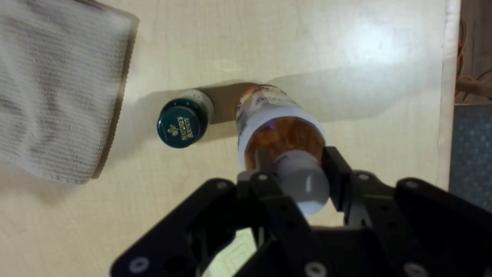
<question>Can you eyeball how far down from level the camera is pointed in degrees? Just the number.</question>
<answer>73</answer>
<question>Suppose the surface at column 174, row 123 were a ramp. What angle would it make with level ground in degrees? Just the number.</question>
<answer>3</answer>
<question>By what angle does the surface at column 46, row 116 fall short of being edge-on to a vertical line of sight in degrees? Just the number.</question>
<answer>66</answer>
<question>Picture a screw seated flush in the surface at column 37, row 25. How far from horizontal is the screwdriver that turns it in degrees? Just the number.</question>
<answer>85</answer>
